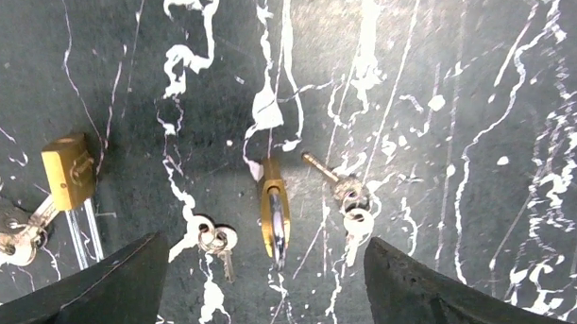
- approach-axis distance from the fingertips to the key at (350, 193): 1.9 inches
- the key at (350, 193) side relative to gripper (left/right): right
